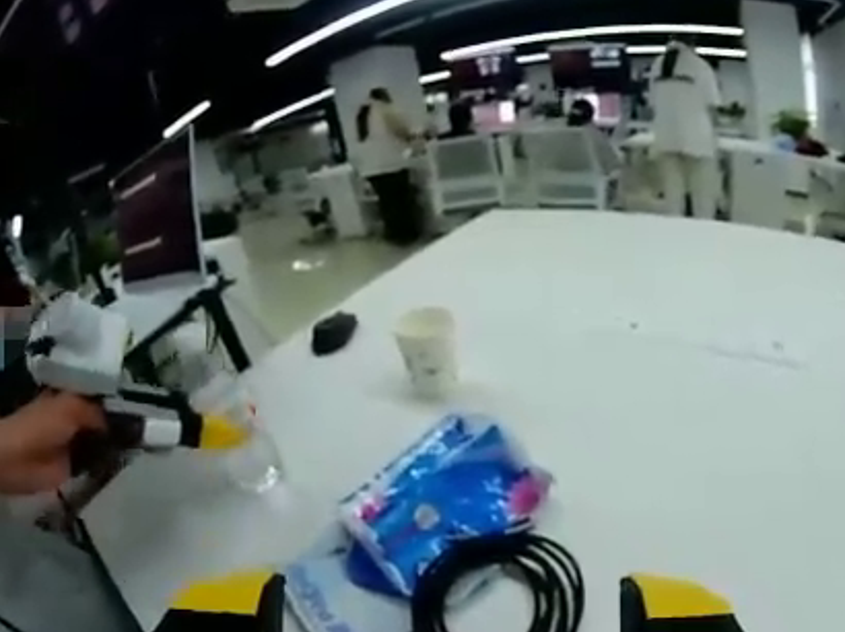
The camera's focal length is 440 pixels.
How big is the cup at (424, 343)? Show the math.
Actual size ≈ 10.2 cm
Opposite edges: (423, 307), (427, 398)
Size in the image = √((427 − 423)² + (398 − 307)²) = 91 px
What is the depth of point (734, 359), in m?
0.431
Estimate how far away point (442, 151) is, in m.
2.774
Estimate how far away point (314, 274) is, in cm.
344.9
